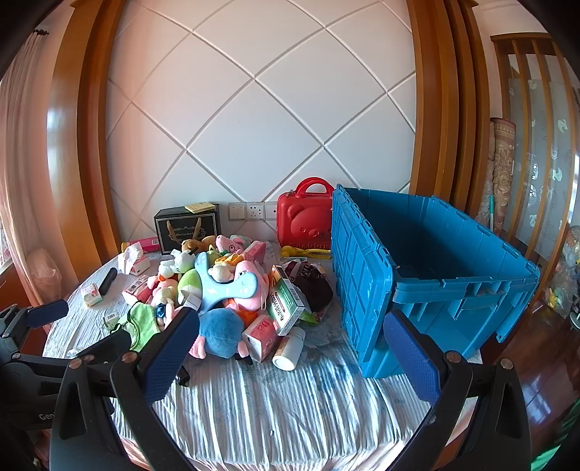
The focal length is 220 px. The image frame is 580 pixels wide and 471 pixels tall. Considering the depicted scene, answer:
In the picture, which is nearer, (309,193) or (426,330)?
(426,330)

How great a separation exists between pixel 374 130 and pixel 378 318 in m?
0.873

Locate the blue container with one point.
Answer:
(435, 275)

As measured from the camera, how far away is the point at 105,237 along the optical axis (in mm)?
836

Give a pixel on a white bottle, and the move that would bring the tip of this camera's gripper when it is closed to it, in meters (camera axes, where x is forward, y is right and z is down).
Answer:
(290, 350), offset (0.303, 0.002, 0.184)

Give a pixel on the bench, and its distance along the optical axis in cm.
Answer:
[290, 417], 32.7 cm

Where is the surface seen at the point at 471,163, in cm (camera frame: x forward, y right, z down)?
(76.4, 90.0, -40.1)

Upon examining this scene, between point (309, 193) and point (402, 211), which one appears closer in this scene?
point (402, 211)

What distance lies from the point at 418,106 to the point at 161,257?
1.304m

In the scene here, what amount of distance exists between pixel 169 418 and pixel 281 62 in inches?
46.28

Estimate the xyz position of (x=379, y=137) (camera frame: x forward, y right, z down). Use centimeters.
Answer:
(85.5, 40.4, -48.3)

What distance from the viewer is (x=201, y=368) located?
0.415 metres

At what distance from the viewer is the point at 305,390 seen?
0.384 meters

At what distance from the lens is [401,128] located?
83.5cm

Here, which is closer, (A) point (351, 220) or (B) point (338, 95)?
(A) point (351, 220)

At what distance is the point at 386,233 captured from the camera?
77.9 cm

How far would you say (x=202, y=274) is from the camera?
533 millimetres

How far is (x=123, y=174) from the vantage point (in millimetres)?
816

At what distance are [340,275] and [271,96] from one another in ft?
2.433

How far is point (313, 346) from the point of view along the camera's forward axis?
49.0 centimetres
